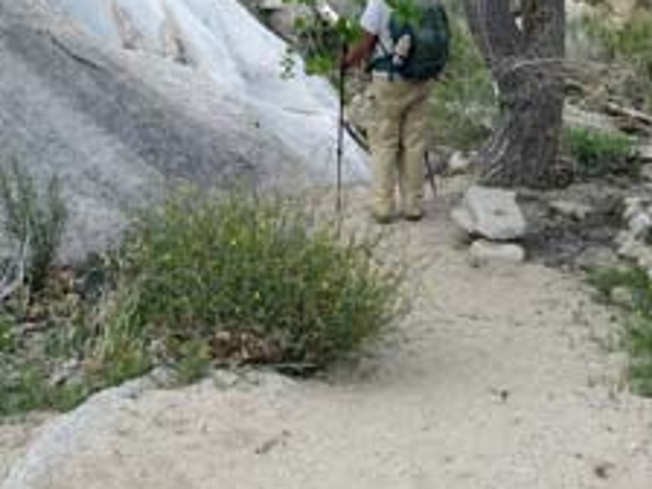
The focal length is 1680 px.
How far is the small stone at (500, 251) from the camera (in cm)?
960.9
